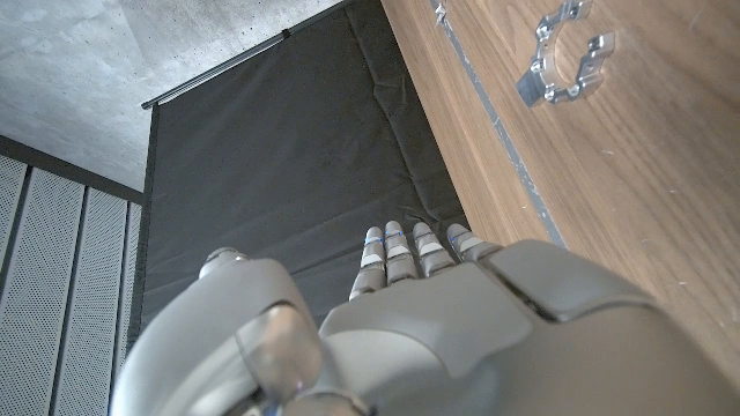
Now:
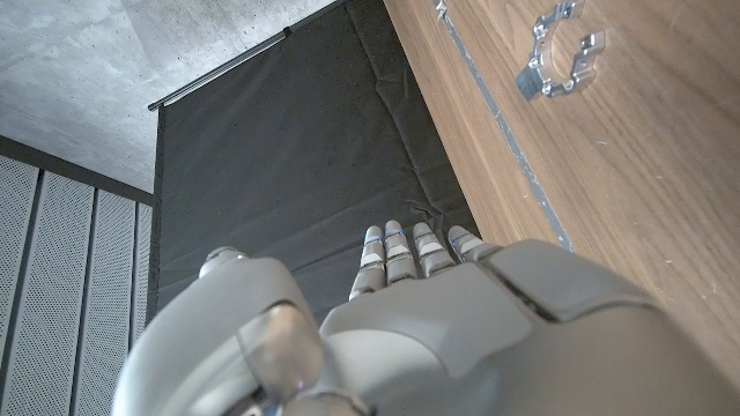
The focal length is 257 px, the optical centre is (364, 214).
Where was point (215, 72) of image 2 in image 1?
[212, 72]
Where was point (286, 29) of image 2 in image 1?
[284, 31]
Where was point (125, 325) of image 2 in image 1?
[111, 326]
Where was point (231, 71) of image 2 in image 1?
[228, 71]
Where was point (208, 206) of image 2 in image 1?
[199, 208]
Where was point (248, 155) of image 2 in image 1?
[241, 157]
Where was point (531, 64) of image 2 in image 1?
[533, 68]
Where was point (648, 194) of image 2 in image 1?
[659, 209]
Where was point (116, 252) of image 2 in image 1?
[104, 252]
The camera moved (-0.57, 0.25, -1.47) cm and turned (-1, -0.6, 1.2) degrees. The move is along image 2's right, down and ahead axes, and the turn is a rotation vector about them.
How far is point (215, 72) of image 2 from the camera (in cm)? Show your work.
In image 1: (212, 72)
Lens distortion: small, but non-square pixels can throw off triangulation
Depth by eye ~ 94.4 cm
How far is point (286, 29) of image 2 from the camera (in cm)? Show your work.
In image 1: (284, 31)
Lens distortion: small, but non-square pixels can throw off triangulation
Depth by eye ~ 91.3 cm
